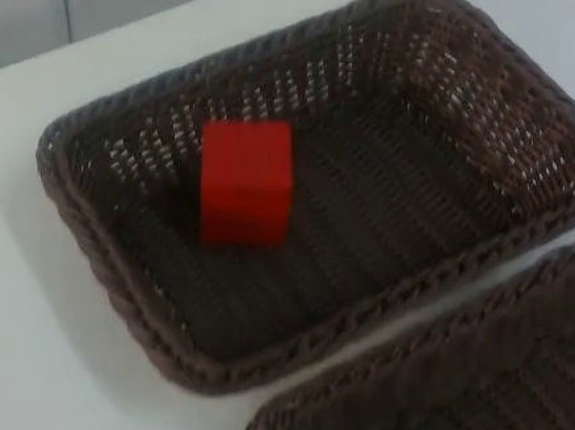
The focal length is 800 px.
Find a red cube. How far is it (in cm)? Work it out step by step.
Position in the image: (247, 156)
Edge pixels: (246, 123), (246, 244)
Apparent span = 244 − 123 = 121 px
True span ≈ 6.7 cm
Depth = focal length × true span / apparent span = 800 × 6.7 / 121 = 44.3 cm
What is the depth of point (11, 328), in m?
0.462
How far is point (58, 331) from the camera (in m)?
0.462
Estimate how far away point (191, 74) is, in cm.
46.2
